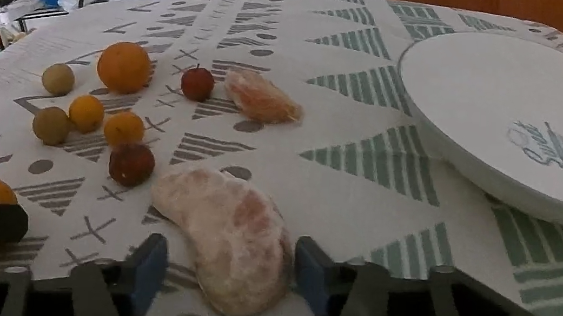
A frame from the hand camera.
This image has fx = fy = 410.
The pale pink peeled citrus segment seen at (231, 250) stays where it is. Does the white plate seen at (504, 109) need to be moved left or right to reach it?
Left
Given the white plate seen at (504, 109), is the pale pink peeled citrus segment seen at (231, 250) down or up from it in the picture?
Down
Is a gripper opening of 0.02 metres too small to fit around the pale pink peeled citrus segment seen at (231, 250)? (yes/no)
Yes
Is the pale pink peeled citrus segment seen at (231, 250) a place that the white plate seen at (504, 109) reaches by moving closer to the camera or farther from the camera?
Closer
